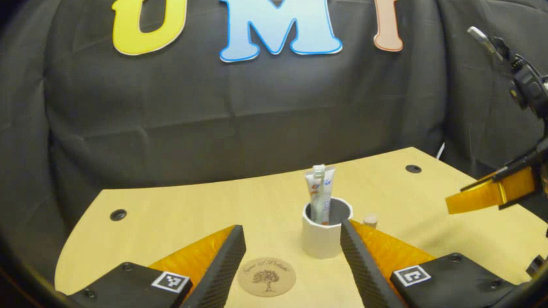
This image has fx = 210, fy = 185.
Tell me the distance from the viewpoint to pixel 422,269.
1) 6 cm
2) 4 cm
3) 10 cm
4) 17 cm
1) 6 cm
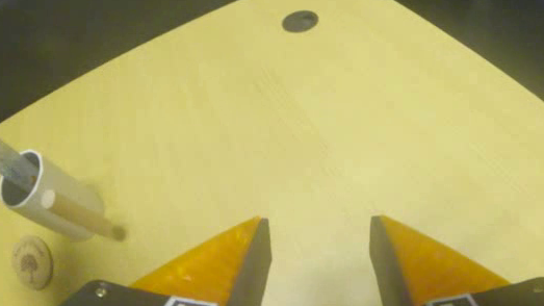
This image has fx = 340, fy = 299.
Tell me the distance from the viewpoint to pixel 495,86.
1) 33 cm
2) 56 cm
1) 33 cm
